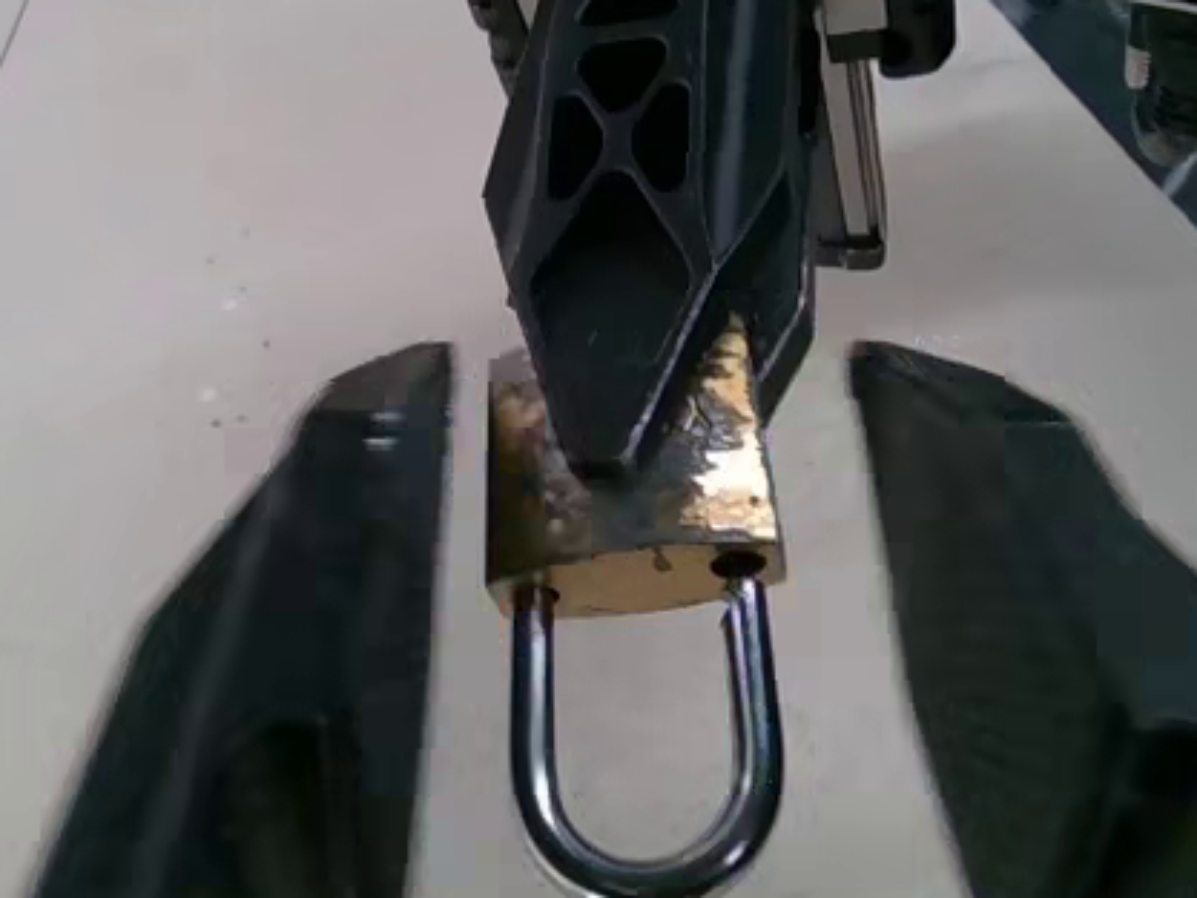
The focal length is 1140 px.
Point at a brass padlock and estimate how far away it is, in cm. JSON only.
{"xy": [690, 535], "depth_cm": 8.2}
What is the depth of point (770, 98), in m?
0.104
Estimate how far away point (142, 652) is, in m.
0.070
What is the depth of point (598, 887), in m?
0.082
